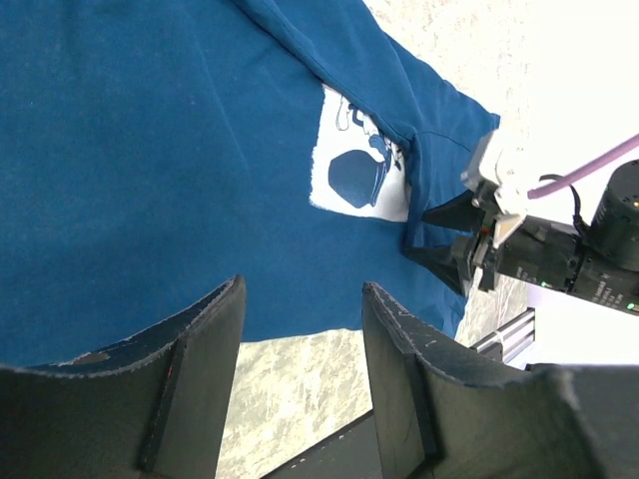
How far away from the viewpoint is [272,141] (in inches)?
12.42

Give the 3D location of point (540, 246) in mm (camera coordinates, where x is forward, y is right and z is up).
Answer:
(317, 182, -4)

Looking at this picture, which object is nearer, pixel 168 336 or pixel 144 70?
pixel 168 336

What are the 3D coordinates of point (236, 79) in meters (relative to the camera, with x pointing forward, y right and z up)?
(0.288, -0.061, 0.120)

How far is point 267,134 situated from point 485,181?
0.168 meters

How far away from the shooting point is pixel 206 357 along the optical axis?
10.1cm

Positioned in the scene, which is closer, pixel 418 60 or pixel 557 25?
pixel 418 60

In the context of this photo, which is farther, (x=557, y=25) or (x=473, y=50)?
(x=557, y=25)

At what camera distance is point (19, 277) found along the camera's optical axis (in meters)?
0.205

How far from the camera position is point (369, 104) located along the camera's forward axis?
38.4 cm

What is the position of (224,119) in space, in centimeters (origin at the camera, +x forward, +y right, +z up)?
(27.9, -6.7, 8.8)

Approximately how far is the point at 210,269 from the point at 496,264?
229 mm

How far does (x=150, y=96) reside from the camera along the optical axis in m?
0.244

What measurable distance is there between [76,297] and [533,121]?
31.79 inches

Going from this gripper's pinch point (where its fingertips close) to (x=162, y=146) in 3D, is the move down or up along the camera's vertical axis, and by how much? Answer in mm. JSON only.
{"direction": "up", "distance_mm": 80}

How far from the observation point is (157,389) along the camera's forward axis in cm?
7.2

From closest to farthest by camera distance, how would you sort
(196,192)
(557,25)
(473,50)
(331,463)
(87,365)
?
(87,365) < (196,192) < (331,463) < (473,50) < (557,25)

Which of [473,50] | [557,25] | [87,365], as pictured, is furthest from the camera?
[557,25]

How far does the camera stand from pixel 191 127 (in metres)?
0.264

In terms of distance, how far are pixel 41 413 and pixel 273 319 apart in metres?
0.278

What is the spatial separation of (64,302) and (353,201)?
0.256 metres

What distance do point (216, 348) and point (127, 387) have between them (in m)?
0.050

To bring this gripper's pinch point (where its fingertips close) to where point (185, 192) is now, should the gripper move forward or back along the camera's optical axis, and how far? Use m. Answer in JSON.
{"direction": "forward", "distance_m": 0.115}

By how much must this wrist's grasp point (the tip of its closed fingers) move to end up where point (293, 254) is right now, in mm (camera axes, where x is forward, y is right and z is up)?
(185, -15, 7)

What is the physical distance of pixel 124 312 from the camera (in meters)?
0.241

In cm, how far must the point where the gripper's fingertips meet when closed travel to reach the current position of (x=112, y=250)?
14.7

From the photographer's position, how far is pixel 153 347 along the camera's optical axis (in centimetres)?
8.2
